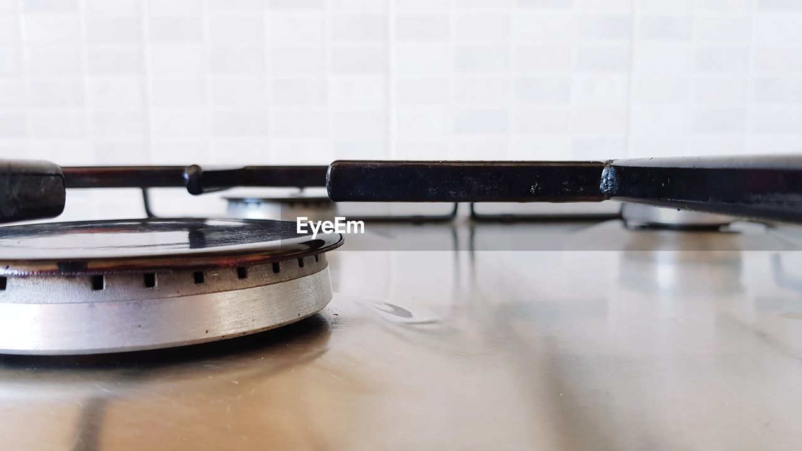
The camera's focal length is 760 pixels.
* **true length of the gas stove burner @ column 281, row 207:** 6.3 cm
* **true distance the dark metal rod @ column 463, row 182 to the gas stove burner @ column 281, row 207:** 21.6 cm
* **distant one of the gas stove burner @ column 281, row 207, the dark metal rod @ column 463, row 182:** the gas stove burner
